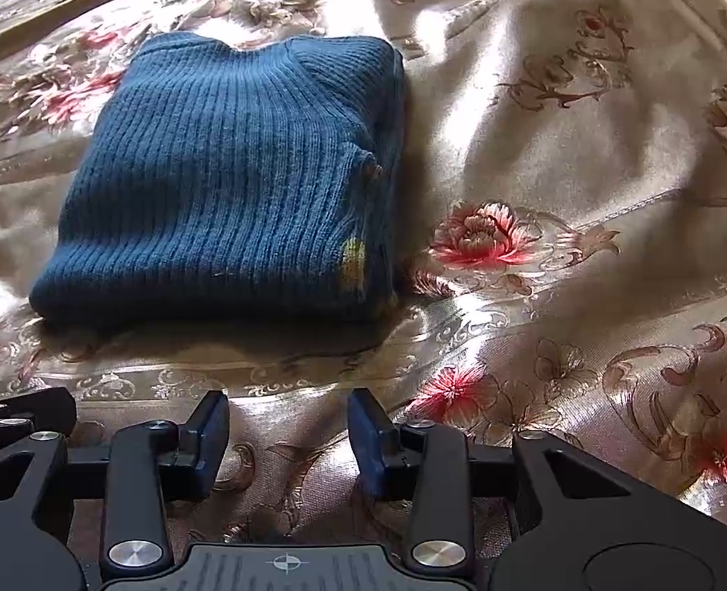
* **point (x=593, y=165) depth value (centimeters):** 25.8
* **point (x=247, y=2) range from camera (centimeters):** 42.5
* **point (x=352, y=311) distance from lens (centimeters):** 19.6
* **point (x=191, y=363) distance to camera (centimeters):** 19.6
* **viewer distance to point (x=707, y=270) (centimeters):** 20.5
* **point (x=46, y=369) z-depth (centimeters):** 19.4
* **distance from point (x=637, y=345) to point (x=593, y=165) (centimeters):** 12.3
